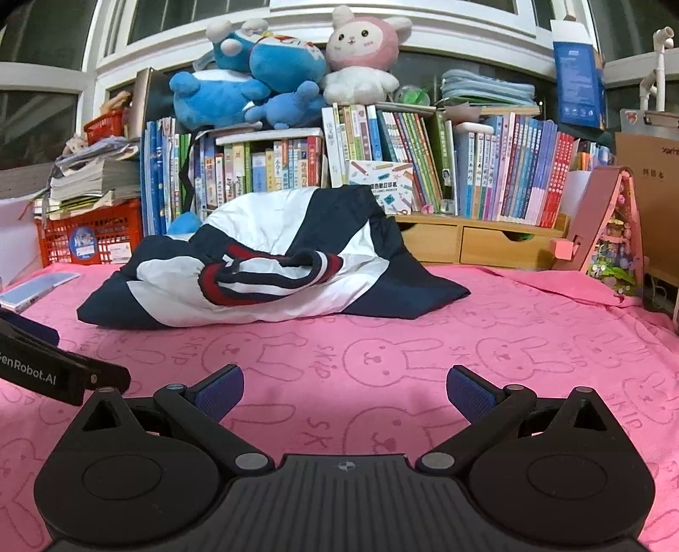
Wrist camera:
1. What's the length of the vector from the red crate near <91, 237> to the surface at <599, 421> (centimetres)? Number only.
78.6
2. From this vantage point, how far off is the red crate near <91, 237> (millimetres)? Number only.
520
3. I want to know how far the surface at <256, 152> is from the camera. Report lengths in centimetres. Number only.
54.8
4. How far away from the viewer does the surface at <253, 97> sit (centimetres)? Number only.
50.4
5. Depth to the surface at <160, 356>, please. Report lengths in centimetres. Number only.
26.4
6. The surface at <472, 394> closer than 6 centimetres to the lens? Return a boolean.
False
